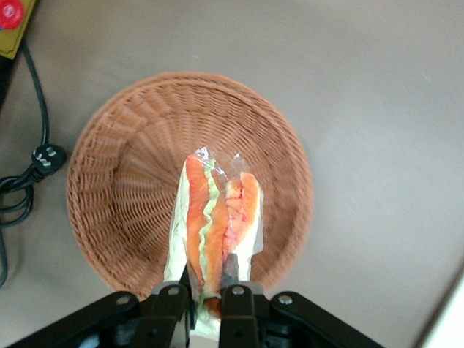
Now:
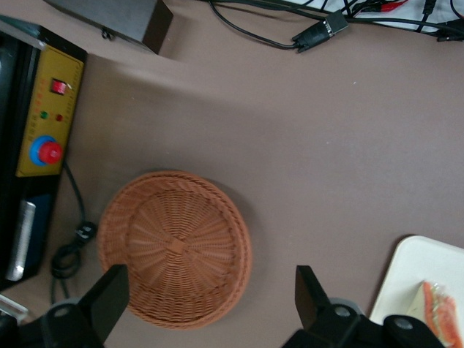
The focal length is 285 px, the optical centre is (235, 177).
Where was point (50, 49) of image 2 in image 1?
out of view
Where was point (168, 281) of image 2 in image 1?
hidden
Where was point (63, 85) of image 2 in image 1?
out of view
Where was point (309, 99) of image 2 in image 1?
[417, 10]
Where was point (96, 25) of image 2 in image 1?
out of view
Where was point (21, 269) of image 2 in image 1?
out of view
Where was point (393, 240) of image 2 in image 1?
out of view
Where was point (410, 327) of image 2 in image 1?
on the gripper
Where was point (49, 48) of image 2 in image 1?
out of view
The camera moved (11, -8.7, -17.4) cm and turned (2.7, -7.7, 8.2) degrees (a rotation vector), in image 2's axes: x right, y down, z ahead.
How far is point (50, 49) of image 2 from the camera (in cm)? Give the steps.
Same point in image 1: out of view, so can't triangulate
Estimated depth ≈ 46.7 cm
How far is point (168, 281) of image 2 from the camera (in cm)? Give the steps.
Same point in image 1: hidden, so can't triangulate
Estimated depth ≈ 55.8 cm
